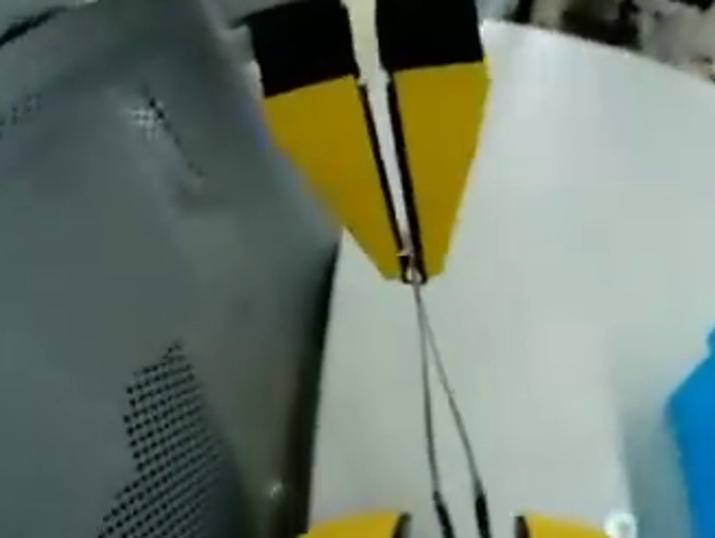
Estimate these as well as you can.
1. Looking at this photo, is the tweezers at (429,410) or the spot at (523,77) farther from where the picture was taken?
the spot at (523,77)
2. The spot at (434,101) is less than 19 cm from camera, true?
yep
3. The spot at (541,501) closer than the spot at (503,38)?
yep
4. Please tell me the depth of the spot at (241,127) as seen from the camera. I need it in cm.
approximately 19.7 cm
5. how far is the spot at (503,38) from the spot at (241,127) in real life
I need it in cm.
approximately 46.2 cm
